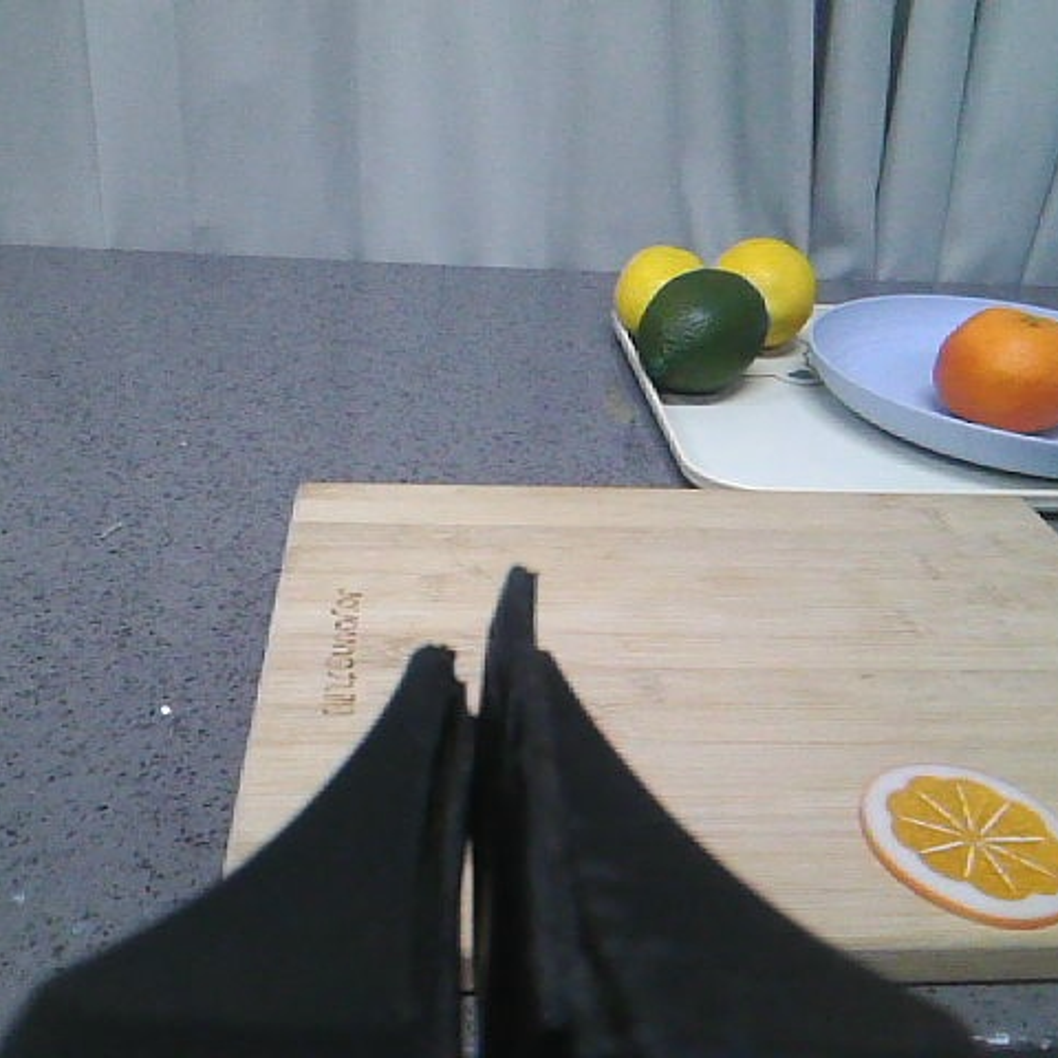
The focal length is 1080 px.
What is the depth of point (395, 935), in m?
0.065
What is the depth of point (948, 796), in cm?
32.2
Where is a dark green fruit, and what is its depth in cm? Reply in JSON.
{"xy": [706, 329], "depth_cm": 58.8}
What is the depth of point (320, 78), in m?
0.759
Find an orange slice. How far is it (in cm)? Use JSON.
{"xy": [975, 843], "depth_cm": 30.6}
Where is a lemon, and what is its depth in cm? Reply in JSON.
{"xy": [768, 285], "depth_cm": 65.6}
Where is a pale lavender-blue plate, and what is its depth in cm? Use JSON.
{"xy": [889, 364], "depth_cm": 67.8}
